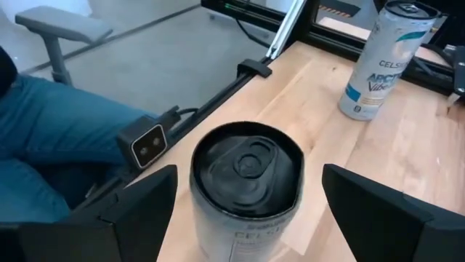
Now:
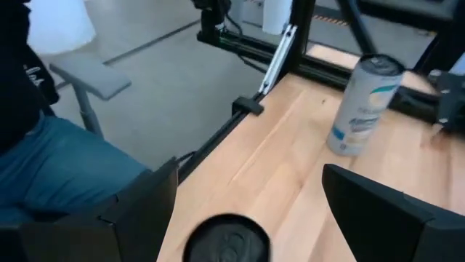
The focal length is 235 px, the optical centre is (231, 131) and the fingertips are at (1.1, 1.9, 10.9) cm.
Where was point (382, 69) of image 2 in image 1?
[411, 13]
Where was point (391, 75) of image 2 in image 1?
[421, 18]
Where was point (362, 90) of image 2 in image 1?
[386, 39]
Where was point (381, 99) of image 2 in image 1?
[407, 49]
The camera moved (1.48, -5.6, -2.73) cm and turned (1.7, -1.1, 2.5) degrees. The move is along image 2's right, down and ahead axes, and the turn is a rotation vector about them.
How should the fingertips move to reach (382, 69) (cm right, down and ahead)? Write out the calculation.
Same point in image 1: (411, 13)
Lens distortion: small
Corrected for the turn = (411, 13) rotated by (-1.7, 1.1, -2.5) degrees = (410, 12)
Disparity in y = 12 - 69 = -57 px
Pixels from centre = 12 - 131 = -119 px
Depth = (focal length * move down - pixels from centre * move ahead) / disparity = (235 * (-5.6) - (-119) * (-2.73)) / (-57) = (-1316 - 324.87) / (-57) = -1640.87 / (-57) = 28.8 cm
Right of the camera: about 18.8 cm
Down from the camera: about -7.7 cm
Offset = (right, down, depth) - fingertips = (18.8, -7.7, 28.8) - (1.1, 1.9, 10.9) = (17.7, -9.6, 17.9) cm
If I closed now, would that point be between the fingertips? no
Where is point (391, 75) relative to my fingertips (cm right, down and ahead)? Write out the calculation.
Same point in image 1: (421, 18)
Lens distortion: small
Corrected for the turn = (421, 18) rotated by (-1.7, 1.1, -2.5) degrees = (421, 17)
Disparity in y = 17 - 75 = -58 px
Pixels from centre = 17 - 131 = -114 px
Depth = (focal length * move down - pixels from centre * move ahead) / disparity = (235 * (-5.6) - (-114) * (-2.73)) / (-58) = (-1316 - 311.22) / (-58) = -1627.22 / (-58) = 28.1 cm
Right of the camera: about 19.4 cm
Down from the camera: about -6.8 cm
Offset = (right, down, depth) - fingertips = (19.4, -6.8, 28.1) - (1.1, 1.9, 10.9) = (18.3, -8.7, 17.2) cm
If I closed now, would that point be between the fingertips? no
